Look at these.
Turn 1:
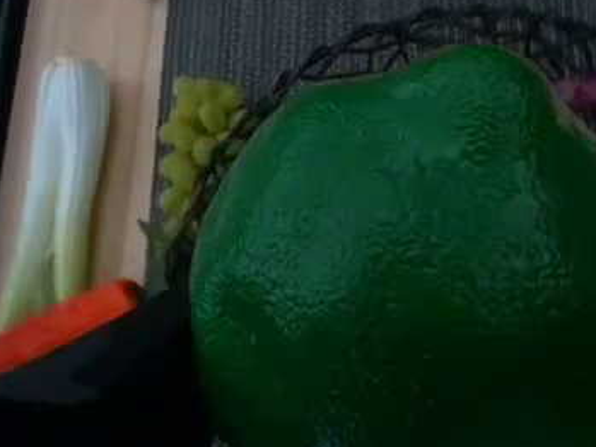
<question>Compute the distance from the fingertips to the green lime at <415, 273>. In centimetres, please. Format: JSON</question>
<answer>{"result_cm": 4.6}</answer>
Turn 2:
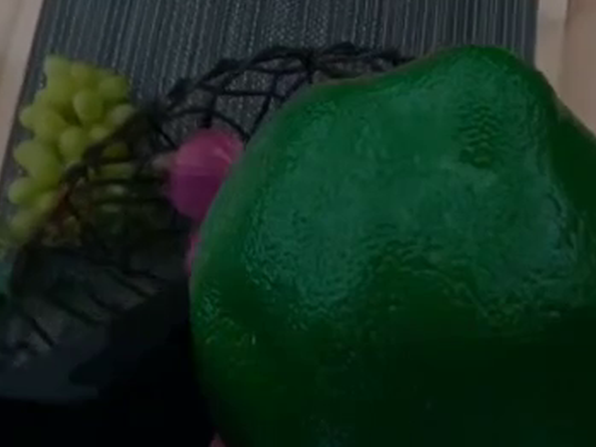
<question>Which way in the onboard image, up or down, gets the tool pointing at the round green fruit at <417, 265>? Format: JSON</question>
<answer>{"result": "up"}</answer>
